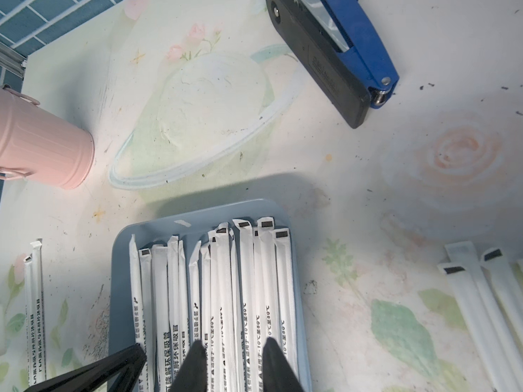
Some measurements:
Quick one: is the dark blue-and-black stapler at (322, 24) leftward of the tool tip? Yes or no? no
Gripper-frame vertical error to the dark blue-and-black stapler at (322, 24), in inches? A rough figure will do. up 5 inches
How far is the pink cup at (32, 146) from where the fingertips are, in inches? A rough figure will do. 13 inches
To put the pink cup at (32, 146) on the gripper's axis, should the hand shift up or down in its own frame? up
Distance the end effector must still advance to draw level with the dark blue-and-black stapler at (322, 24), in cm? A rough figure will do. 20 centimeters
